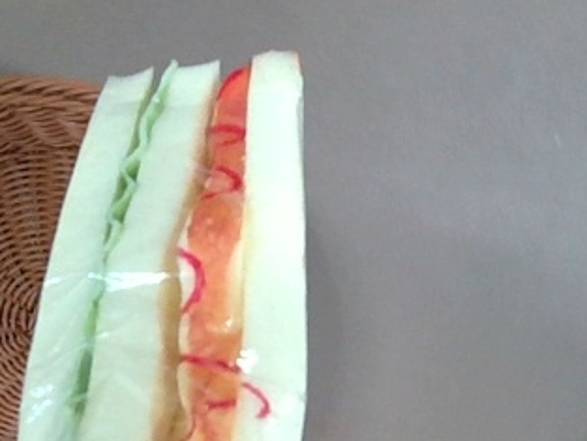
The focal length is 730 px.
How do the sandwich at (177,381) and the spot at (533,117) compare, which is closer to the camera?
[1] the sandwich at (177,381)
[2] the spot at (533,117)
1
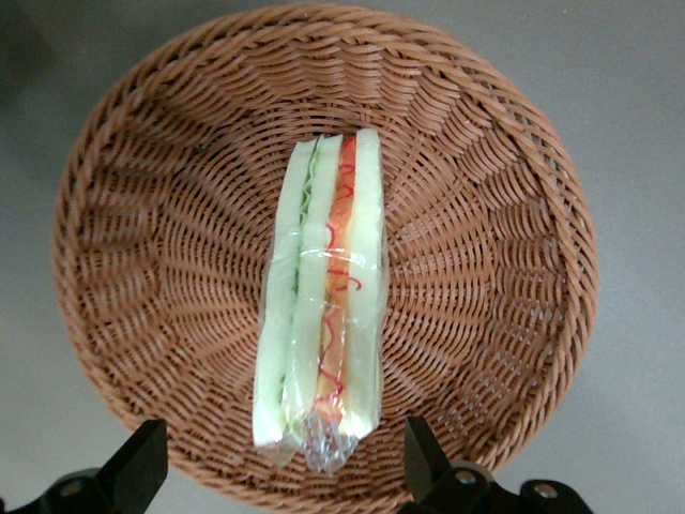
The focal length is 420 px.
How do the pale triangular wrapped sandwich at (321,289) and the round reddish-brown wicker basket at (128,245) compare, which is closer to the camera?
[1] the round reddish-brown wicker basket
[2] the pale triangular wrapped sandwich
2
